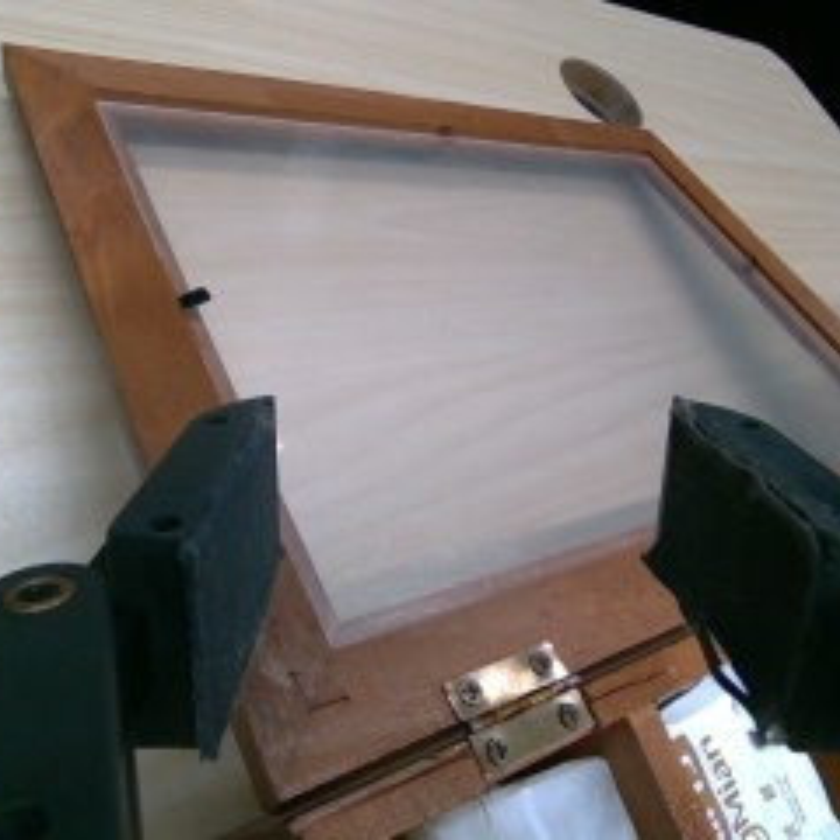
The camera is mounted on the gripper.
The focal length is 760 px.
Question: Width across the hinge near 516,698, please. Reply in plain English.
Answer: The breadth of the hinge near 516,698 is about 0.016 m.

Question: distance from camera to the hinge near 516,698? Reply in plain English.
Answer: The camera is separated from the hinge near 516,698 by 0.125 m.

